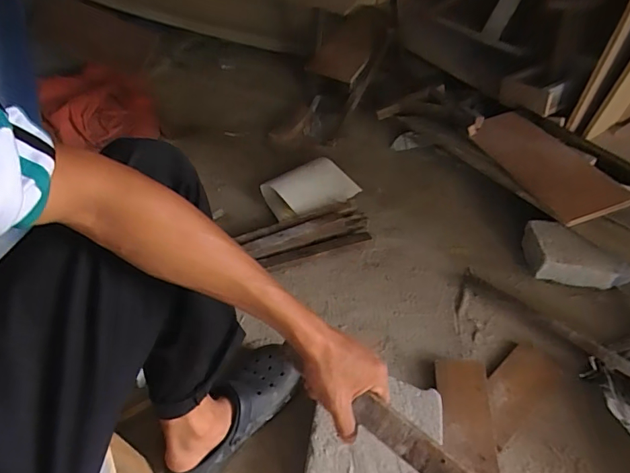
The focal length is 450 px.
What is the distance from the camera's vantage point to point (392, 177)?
3.861 ft

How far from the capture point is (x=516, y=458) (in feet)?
2.405

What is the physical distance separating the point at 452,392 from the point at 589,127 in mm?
900

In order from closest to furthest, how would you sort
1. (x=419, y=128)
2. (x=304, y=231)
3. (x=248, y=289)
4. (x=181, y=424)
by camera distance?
(x=248, y=289)
(x=181, y=424)
(x=304, y=231)
(x=419, y=128)

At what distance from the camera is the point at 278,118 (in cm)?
135.8

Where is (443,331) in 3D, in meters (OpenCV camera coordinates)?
(0.254, 0.188, 0.888)

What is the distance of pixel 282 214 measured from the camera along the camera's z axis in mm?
1029

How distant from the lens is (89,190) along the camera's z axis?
13.47 inches

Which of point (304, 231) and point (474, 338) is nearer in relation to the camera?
point (474, 338)

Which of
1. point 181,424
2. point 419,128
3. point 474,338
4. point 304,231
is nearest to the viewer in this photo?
point 181,424

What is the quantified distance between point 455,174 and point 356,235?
36.1 cm

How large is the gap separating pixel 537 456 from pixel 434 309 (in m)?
0.308

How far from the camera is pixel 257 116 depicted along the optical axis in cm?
140.7

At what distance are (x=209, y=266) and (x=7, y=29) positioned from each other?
1.239 meters

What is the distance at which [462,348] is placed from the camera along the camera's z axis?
0.863 m

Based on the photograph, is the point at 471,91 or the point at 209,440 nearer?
the point at 209,440

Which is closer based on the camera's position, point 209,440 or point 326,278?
point 209,440

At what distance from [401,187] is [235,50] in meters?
0.706

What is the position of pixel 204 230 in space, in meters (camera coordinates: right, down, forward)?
(-0.097, -0.005, 0.391)

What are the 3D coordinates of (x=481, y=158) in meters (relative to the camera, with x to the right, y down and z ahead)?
(0.396, -0.185, 1.082)

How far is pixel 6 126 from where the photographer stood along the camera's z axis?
10.31 inches

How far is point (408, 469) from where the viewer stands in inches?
25.76

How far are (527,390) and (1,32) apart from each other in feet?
5.023
